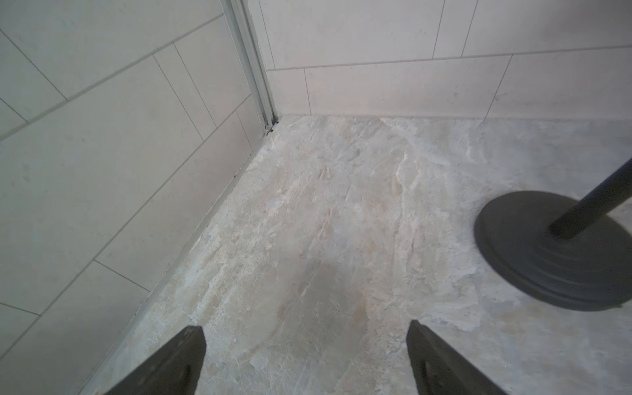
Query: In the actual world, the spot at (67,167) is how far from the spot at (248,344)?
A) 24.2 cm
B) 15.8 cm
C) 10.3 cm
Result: A)
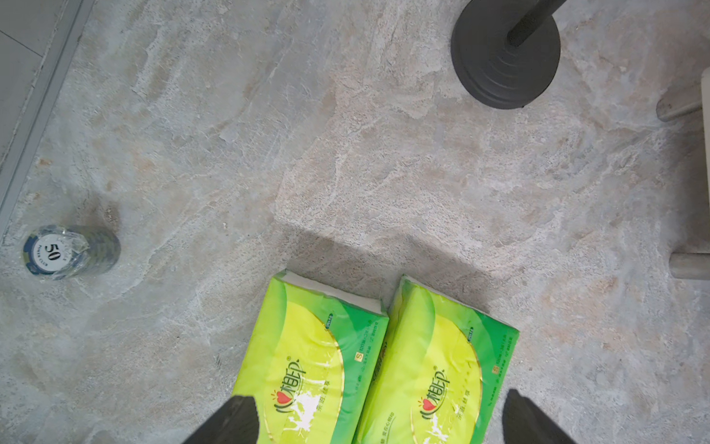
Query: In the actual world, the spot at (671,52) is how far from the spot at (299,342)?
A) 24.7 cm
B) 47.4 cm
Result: B)
